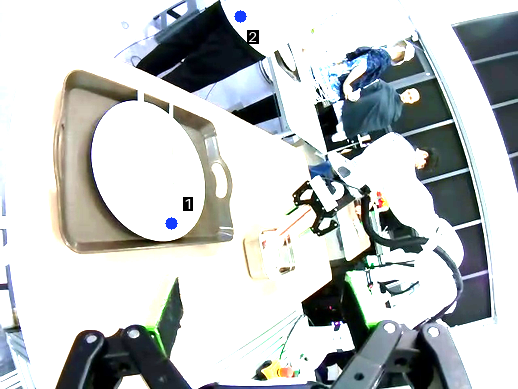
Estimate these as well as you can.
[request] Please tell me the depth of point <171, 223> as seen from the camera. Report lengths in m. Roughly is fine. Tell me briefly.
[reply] The depth of point <171, 223> is 0.50 m.
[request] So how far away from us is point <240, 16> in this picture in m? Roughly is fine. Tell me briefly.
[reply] From the viewpoint of this photo, point <240, 16> is 0.93 m away.
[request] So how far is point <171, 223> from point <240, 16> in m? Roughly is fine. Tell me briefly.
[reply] Measured point to point, point <171, 223> and point <240, 16> are 0.84 m apart.
